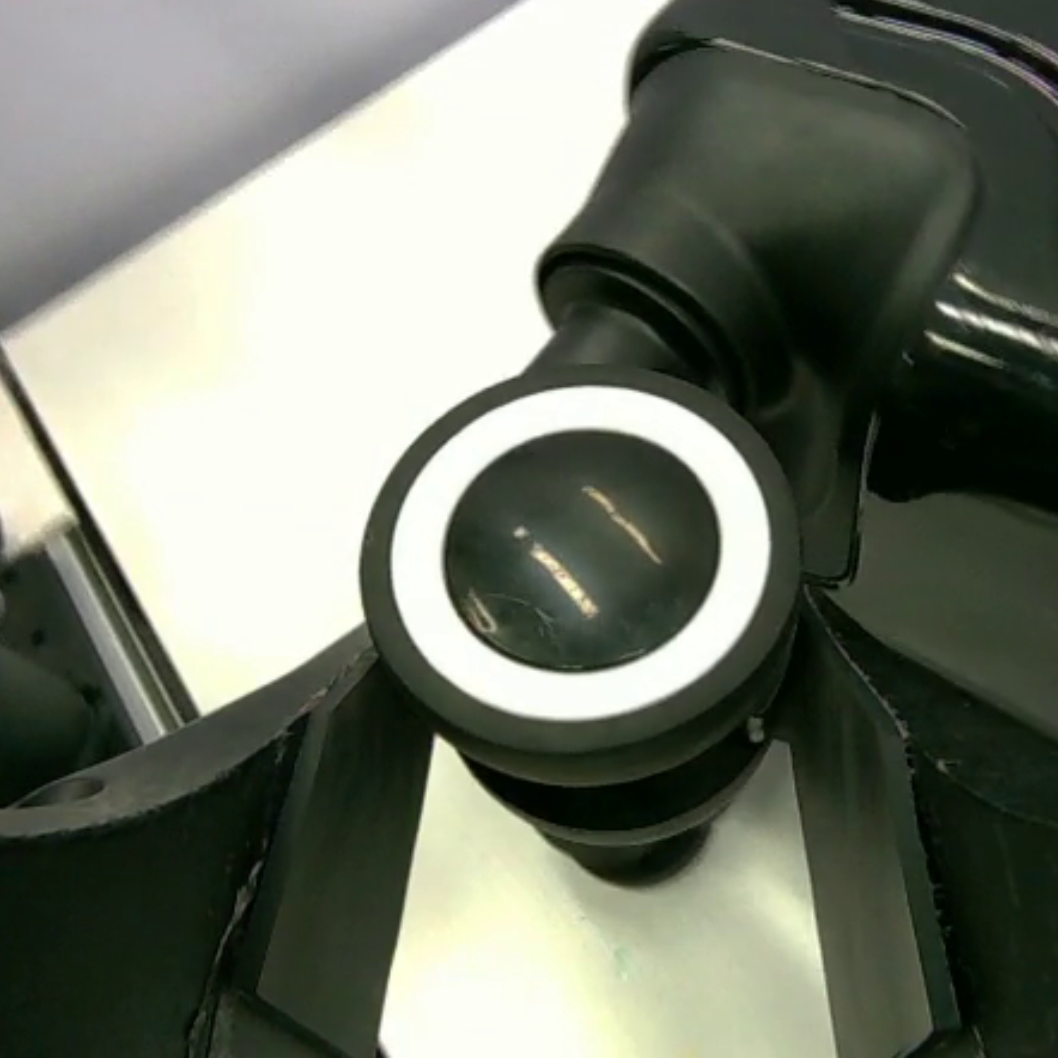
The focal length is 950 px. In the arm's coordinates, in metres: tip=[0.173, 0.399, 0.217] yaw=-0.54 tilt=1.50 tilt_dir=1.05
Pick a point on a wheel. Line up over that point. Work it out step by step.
Wheel: pixel (580, 551)
Where the gripper would land: (610, 612)
Gap right in the image ~ 0.005 m (measured parallel to the ground, though from here the point appears left of the landing spot)
Gap up in the image ~ -0.012 m (measured parallel to the ground, though from here the point appears above the landing spot)
Image right, in the arm's axes = (cos(yaw), sin(yaw)) = (cos(-0.54), sin(-0.54)) = (0.858, -0.514)
Image up, in the arm's axes = (-sin(yaw), cos(yaw)) = (0.514, 0.858)
Move = gap right * image right + gap up * image up = 0.005 * (0.858, -0.514) + (-0.012) * (0.514, 0.858) = (-0.002, -0.013) m
Target = tip + move = (0.173, 0.399) + (-0.002, -0.013) = (0.171, 0.386) m
Distance to move = sqrt((-0.002)**2 + (-0.013)**2) = 0.013 m
Already lined up (within 0.02 m)? 0.013 < 0.02, so yes
